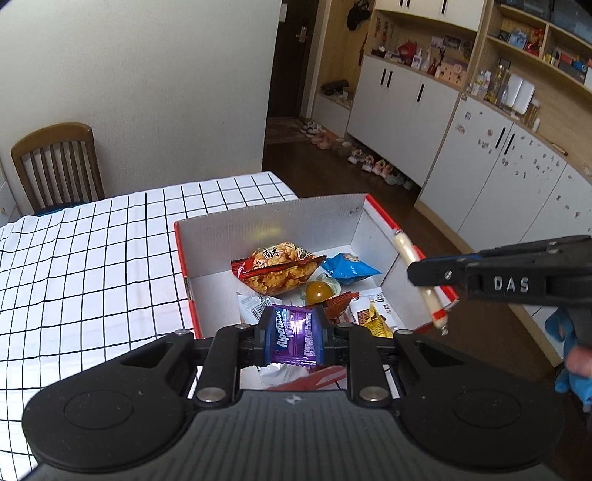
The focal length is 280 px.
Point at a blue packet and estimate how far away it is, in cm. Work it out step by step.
Pixel: (347, 268)
Opposite edges: (342, 284), (358, 258)
Apparent size = sqrt((358 - 342)^2 + (284 - 258)^2) = 31 px
Actual size ≈ 4.3 cm
Distance from the camera = focal length * actual size / apparent size = 280 * 4.3 / 31 = 38.8 cm
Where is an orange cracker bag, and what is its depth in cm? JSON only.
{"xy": [279, 269], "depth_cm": 32.7}
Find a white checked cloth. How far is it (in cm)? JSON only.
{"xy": [92, 252], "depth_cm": 37.7}
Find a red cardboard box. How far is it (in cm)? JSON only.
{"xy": [186, 285], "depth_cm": 25.3}
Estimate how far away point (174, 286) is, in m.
0.364
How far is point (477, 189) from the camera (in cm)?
145.4
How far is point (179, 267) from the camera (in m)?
0.389
